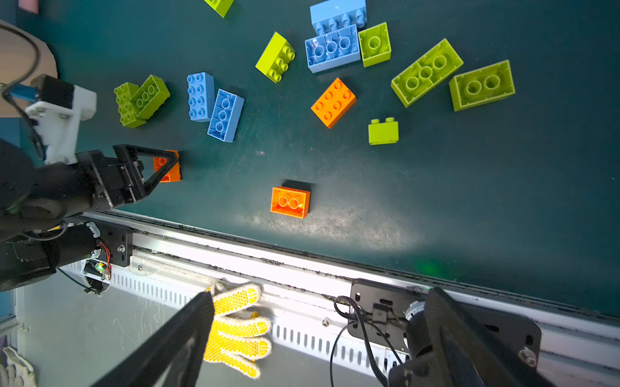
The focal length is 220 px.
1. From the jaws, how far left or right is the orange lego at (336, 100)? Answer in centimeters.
3.5 cm right, more or less.
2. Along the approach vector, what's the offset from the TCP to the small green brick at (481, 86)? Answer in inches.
About 6.8 in along the axis.
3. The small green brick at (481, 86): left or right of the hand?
For the small green brick at (481, 86), it's right.
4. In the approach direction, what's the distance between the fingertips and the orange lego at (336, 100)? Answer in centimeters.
Approx. 21.7 cm.
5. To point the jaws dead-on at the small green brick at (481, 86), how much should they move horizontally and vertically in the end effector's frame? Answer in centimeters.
Shift 17.5 cm right and 6.7 cm up.
